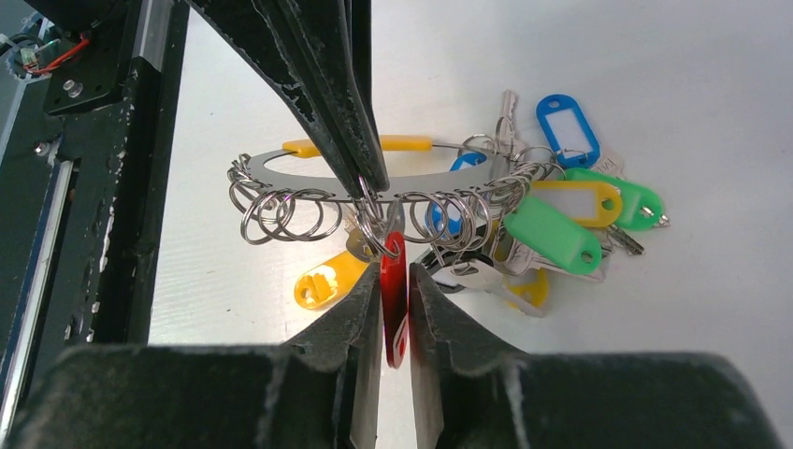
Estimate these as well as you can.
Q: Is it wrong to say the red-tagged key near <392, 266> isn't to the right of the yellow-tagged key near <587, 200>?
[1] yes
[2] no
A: [2] no
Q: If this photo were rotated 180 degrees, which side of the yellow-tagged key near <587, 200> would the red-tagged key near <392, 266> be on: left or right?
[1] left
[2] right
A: [2] right
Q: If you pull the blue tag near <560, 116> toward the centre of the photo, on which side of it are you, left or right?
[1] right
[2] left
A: [2] left
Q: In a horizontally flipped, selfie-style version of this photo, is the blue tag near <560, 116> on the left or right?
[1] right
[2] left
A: [2] left
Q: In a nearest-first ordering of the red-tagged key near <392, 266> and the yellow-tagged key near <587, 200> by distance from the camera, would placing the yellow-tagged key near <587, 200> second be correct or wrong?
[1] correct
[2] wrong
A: [1] correct
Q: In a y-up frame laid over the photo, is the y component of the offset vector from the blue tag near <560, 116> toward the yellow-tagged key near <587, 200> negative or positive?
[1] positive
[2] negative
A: [2] negative
